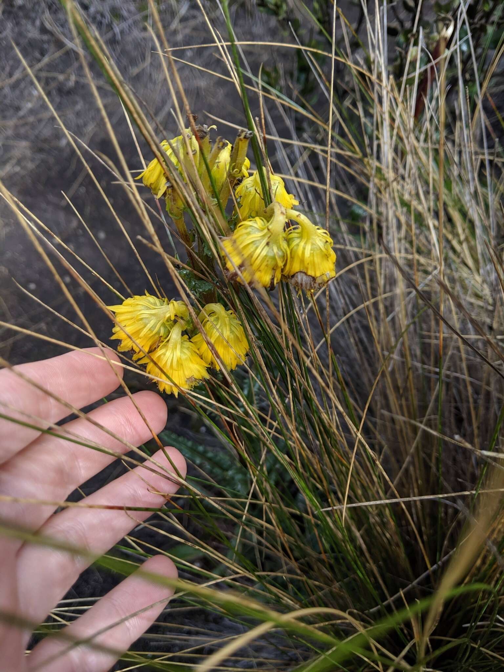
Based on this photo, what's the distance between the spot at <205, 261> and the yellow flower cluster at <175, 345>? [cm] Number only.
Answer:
3.3
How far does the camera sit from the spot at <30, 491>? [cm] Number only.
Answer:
24.6
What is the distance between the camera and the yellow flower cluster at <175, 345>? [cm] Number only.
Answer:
20.8
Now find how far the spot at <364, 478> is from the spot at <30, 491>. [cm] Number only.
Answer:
14.7
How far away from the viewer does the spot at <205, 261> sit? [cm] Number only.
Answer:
21.1
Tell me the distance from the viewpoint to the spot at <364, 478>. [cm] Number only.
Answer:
26.8
